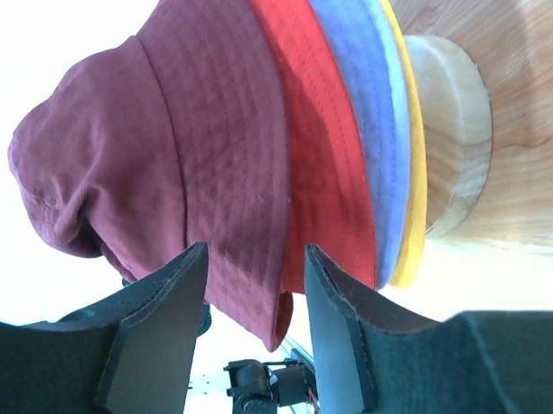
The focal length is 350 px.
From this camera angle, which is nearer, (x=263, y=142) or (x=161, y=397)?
(x=161, y=397)

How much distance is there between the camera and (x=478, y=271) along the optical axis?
23.1 centimetres

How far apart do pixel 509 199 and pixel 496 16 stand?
0.104 m

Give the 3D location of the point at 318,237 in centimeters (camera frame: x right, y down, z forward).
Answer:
(2.0, 1.5, 16.9)

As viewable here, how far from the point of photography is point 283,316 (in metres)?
0.179

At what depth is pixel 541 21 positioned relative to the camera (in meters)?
0.174

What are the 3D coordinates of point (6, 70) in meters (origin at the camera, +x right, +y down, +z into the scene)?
(-0.678, -0.344, 0.861)

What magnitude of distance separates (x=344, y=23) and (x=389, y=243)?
0.104 m

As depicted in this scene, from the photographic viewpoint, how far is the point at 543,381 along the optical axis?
0.098 ft

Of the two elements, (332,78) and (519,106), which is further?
(519,106)

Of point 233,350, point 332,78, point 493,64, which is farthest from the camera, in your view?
point 233,350

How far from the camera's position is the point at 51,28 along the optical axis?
78.0 centimetres

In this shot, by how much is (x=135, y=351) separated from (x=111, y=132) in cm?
12.1

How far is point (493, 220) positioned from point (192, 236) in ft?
0.586

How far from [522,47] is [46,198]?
26.6cm

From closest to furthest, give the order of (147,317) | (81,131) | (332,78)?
(147,317) → (332,78) → (81,131)

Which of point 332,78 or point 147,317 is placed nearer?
point 147,317

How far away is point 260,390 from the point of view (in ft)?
1.899

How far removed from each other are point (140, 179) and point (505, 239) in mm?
207

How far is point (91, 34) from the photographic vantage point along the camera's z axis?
807 millimetres

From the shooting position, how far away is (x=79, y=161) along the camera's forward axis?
171 mm

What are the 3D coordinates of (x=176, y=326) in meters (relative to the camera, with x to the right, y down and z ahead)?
(-0.028, 0.034, 0.098)

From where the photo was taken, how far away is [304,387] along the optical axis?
61.2cm
